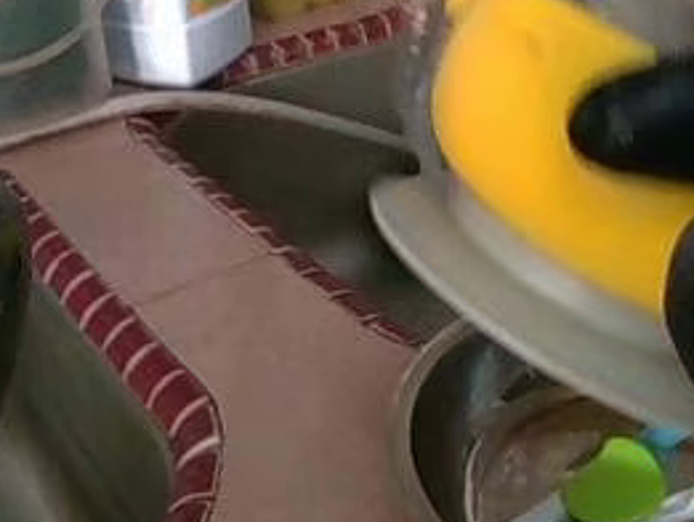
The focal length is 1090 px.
* **the spot at pixel <549, 102> depth estimate:** 8.8 inches
* **the pale flat plate at <538, 302> camera range:** 9.3 inches
* **camera-to-spot at pixel <14, 323> distance:** 3.9 inches
* **the spot at pixel <3, 299> depth from viewpoint:** 3.7 inches
